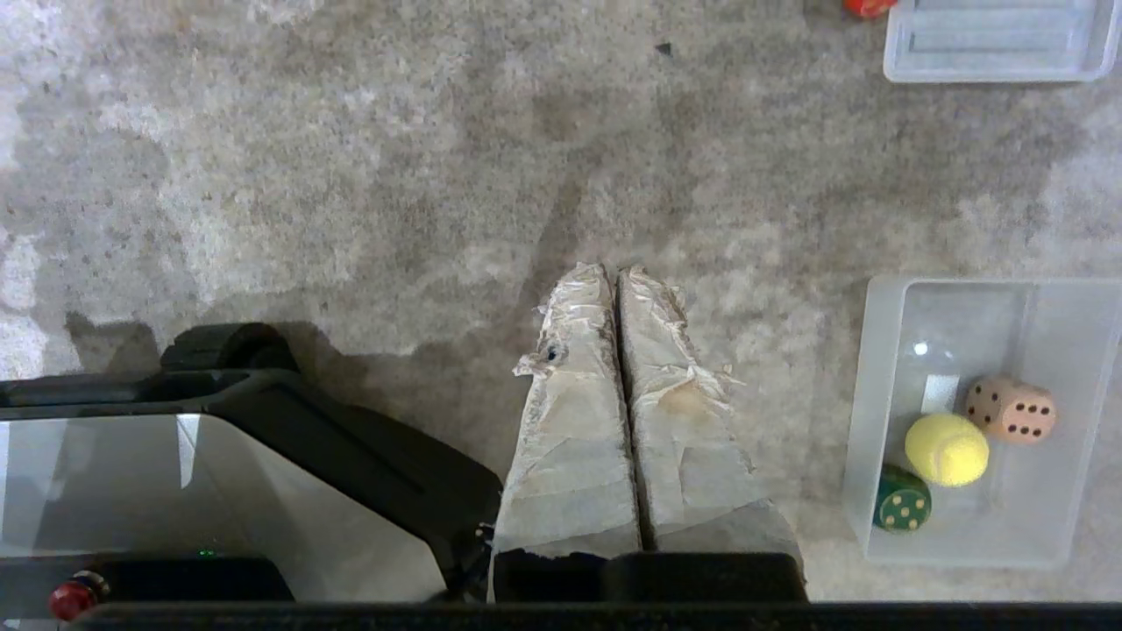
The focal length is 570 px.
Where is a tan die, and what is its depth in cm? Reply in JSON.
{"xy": [1010, 408], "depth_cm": 50.9}
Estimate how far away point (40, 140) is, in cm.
54.5
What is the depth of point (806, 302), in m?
0.545
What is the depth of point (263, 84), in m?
0.521
